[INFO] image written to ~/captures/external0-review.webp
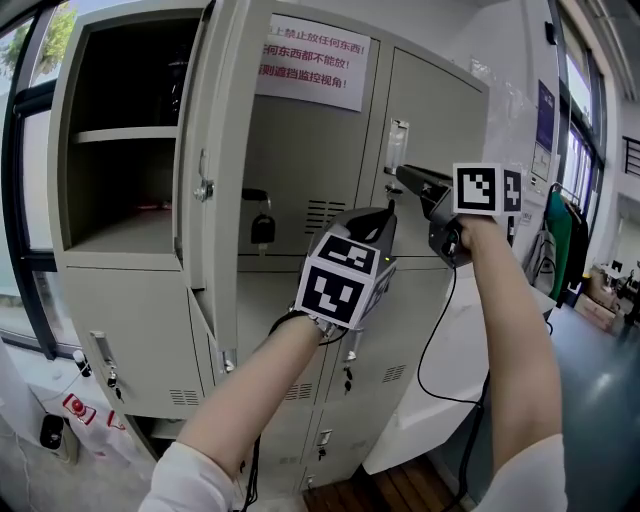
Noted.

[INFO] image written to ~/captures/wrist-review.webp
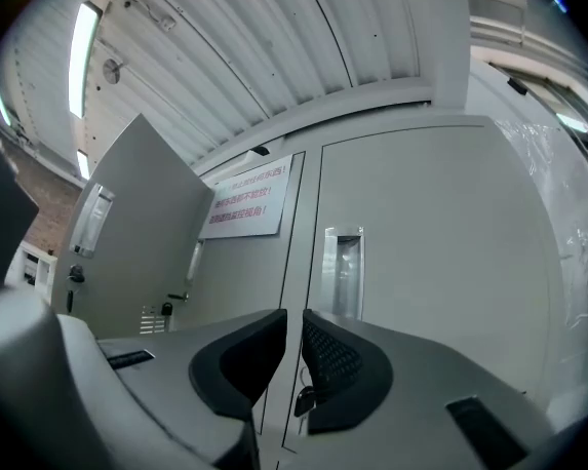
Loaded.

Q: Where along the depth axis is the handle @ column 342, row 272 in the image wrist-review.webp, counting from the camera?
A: 5.7 inches
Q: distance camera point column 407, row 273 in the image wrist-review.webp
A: 4.6 inches
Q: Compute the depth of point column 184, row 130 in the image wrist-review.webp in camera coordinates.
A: 49.9 inches
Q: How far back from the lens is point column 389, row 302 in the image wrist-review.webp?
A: 4.6 inches
